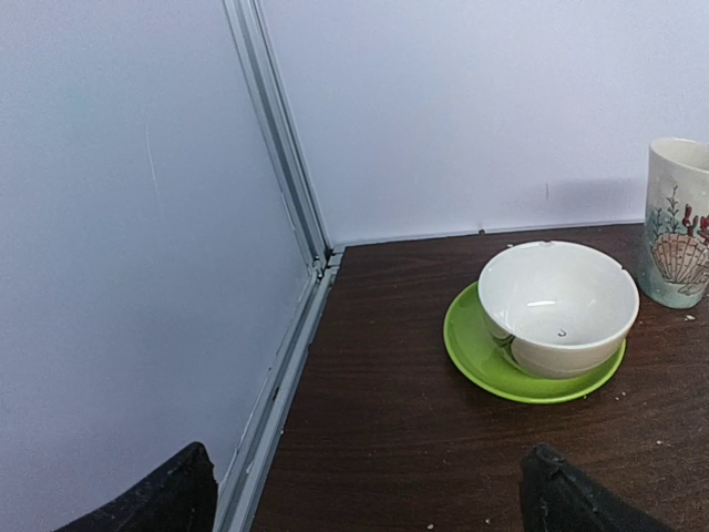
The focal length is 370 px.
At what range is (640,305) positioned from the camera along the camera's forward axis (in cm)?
28.2

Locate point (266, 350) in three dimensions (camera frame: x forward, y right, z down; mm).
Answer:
(384, -104, 79)

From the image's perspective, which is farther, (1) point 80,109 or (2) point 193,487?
(1) point 80,109

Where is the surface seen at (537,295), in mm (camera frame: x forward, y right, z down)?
(282, 142, 15)

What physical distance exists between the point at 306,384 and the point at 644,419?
269mm

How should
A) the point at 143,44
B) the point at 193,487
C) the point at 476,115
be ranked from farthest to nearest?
the point at 476,115 > the point at 143,44 > the point at 193,487

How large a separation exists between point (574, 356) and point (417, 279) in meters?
0.213

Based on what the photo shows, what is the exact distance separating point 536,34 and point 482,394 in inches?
14.94

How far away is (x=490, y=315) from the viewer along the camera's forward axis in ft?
0.753

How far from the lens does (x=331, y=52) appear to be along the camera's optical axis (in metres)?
0.379

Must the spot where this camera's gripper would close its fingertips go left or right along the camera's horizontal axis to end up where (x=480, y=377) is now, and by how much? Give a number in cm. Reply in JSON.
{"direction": "right", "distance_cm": 8.3}

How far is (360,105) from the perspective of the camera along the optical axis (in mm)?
412

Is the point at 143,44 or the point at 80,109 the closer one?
the point at 80,109

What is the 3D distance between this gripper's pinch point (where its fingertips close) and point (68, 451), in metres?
0.176

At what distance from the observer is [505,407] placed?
0.244 meters

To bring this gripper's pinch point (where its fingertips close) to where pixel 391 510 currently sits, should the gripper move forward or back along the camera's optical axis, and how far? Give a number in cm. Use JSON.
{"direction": "forward", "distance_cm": 10.8}

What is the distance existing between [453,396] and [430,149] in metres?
0.295

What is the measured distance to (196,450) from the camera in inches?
3.38

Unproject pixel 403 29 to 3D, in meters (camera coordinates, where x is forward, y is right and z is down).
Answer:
(0.352, 0.045, -0.276)

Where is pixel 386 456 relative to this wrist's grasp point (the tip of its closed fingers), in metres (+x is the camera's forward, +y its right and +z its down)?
(0.141, 0.014, 0.069)

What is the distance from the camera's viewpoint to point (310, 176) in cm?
47.3

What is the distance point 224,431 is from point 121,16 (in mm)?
347

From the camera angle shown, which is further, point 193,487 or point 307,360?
point 307,360

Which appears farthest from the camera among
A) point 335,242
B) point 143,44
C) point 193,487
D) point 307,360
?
point 335,242

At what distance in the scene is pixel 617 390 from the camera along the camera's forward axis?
22.5 centimetres

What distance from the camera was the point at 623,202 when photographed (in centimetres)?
41.3

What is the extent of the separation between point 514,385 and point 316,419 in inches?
5.94
